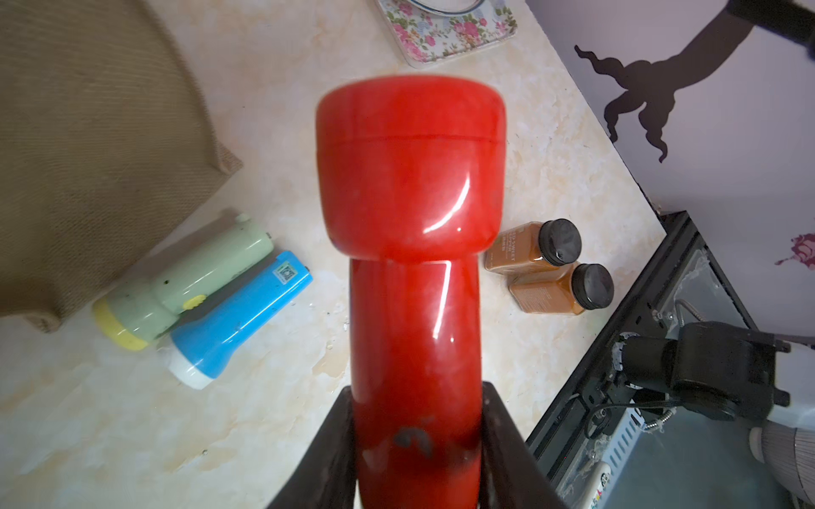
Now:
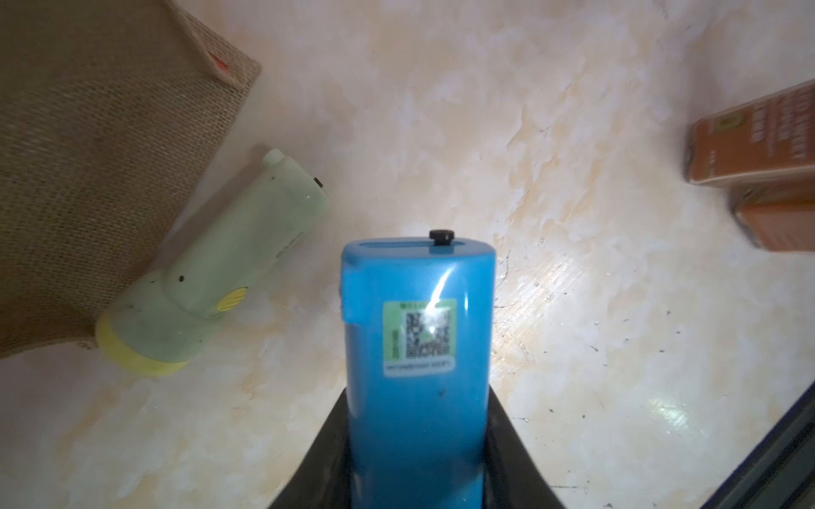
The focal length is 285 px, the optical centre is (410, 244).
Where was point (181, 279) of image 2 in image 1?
[166, 282]
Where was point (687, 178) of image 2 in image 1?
[484, 267]
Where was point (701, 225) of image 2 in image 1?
[493, 294]
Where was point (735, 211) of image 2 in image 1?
[509, 288]
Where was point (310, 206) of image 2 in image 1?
[262, 249]
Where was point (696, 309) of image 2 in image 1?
[491, 344]
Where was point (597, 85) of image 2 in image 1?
hidden
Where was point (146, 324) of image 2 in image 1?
[133, 305]
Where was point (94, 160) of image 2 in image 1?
[129, 200]
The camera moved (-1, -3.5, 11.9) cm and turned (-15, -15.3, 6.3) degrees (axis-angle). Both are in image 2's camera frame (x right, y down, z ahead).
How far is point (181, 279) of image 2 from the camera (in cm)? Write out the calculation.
In image 1: (166, 282)
Lens distortion: small
With the camera's turn undone = (166, 282) rotated by (15, 15.3, -6.3) degrees = (278, 225)
Disparity in x = 278 − 181 = 97 px
Pixels from centre = 278 − 410 = -132 px
Depth = (focal length × move right − pixels from centre × move ahead) / disparity = (285 × (-1) − (-132) × 11.9) / 97 = (-285 − (-1570.8)) / 97 = 1285.8 / 97 = 13.3 cm
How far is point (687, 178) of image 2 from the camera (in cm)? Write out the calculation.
In image 1: (484, 267)
Lens distortion: small
With the camera's turn undone = (484, 267) rotated by (15, 15.3, -6.3) degrees = (574, 176)
Disparity in x = 574 − 687 = -113 px
Pixels from centre = 574 − 410 = 164 px
Depth = (focal length × move right − pixels from centre × move ahead) / disparity = (285 × (-1) − 164 × 11.9) / (-113) = (-285 − 1951.6) / (-113) = -2236.6 / (-113) = 19.8 cm
